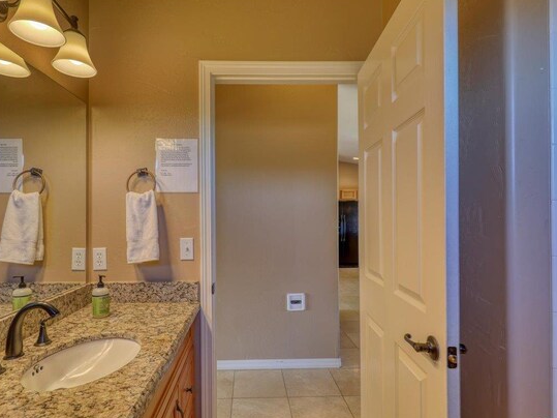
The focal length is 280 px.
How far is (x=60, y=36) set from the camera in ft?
3.44

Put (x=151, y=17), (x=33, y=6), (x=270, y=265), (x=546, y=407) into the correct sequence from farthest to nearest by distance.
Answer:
(x=270, y=265)
(x=151, y=17)
(x=33, y=6)
(x=546, y=407)

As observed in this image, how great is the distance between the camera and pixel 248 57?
1.51m

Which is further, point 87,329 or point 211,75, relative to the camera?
point 211,75

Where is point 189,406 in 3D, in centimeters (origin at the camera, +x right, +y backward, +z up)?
(-41, -126, -90)

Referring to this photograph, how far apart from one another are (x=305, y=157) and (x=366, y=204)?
3.77ft

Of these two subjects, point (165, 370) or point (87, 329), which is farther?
point (87, 329)

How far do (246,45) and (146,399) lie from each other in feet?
5.21

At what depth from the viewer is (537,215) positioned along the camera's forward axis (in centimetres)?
79

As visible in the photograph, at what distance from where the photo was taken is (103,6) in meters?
1.46

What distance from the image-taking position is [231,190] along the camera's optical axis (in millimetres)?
2403

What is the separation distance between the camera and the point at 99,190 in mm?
1432

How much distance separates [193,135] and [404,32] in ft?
3.35

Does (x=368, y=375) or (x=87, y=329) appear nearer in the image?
(x=87, y=329)

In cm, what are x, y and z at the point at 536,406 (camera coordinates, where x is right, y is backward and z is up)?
(69, -78, -53)

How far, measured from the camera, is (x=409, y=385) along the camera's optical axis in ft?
3.24

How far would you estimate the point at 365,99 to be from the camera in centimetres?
141

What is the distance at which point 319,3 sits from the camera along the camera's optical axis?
1.54 meters

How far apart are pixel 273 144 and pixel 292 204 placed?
539mm

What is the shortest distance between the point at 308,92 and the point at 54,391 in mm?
2417

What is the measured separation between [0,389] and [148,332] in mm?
426

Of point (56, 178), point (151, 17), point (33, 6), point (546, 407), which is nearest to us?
point (546, 407)

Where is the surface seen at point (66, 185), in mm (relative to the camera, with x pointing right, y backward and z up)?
(-1006, -1298, 110)
